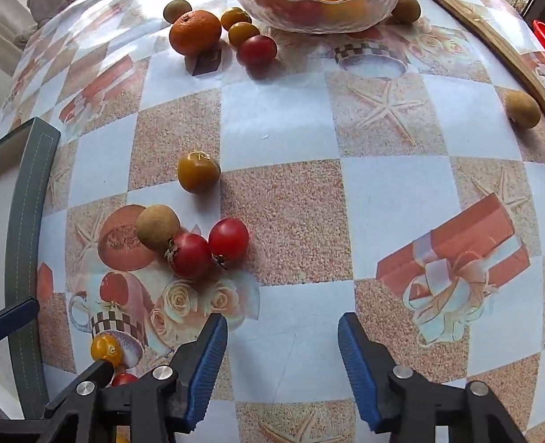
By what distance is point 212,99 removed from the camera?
161 millimetres

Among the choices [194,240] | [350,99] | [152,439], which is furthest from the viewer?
[350,99]

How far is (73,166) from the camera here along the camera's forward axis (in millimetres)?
175

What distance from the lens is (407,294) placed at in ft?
0.393

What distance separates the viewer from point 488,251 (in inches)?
4.55

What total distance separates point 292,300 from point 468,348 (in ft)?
0.338

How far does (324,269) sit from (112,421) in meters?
0.112

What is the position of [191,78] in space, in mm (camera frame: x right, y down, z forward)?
(-57, -102, 169)

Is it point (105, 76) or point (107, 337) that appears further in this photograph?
point (105, 76)

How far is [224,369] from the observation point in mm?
127

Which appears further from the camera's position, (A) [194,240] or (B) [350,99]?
(B) [350,99]

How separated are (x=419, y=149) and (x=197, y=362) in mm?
149

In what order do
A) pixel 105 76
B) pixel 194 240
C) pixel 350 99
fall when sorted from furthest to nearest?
pixel 105 76, pixel 350 99, pixel 194 240

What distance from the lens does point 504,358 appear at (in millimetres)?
100

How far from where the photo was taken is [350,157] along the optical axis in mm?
139

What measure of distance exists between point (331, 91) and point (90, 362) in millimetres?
240

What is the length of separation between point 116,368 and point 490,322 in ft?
0.755

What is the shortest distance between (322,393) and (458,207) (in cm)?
12.3

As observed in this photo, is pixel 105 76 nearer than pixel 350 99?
No

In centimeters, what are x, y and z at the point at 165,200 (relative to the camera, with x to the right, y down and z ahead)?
(-6.3, -1.3, 15.2)

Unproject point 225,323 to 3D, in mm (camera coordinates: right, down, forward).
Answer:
(-22, 46, 116)

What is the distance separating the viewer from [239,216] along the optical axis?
0.142 metres

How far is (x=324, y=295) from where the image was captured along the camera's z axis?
127mm
